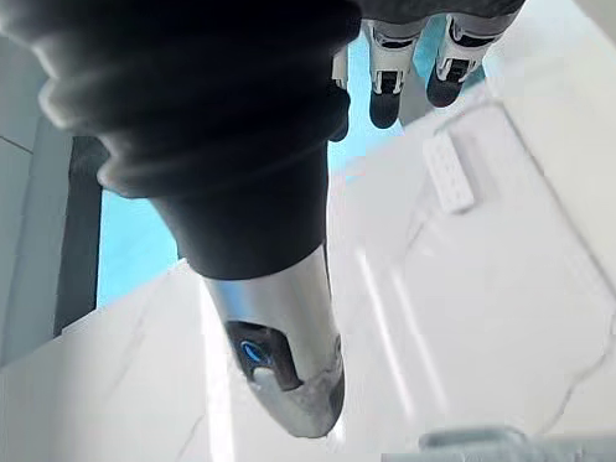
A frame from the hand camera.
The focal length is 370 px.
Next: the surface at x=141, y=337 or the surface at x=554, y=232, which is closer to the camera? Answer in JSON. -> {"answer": "surface at x=554, y=232"}
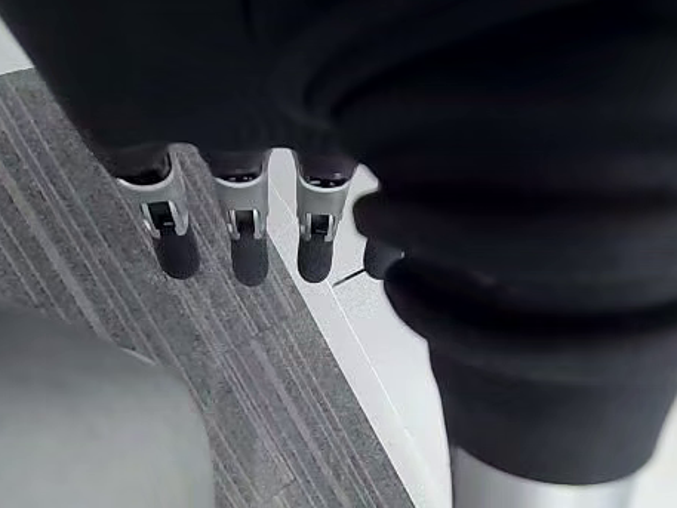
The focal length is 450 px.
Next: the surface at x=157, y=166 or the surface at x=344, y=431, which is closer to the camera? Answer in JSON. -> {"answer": "surface at x=157, y=166"}
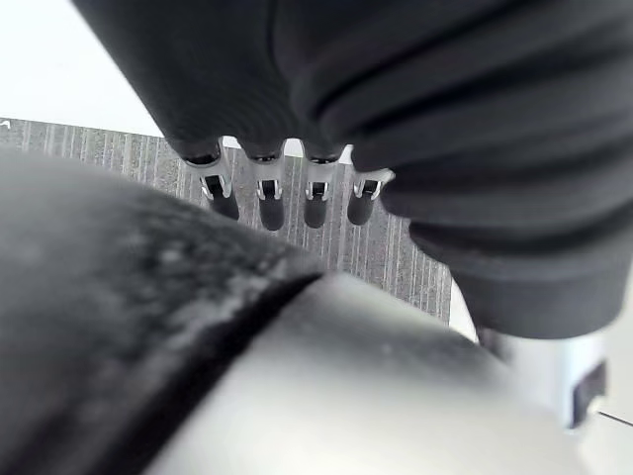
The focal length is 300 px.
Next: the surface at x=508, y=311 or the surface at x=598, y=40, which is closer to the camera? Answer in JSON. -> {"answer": "surface at x=598, y=40"}
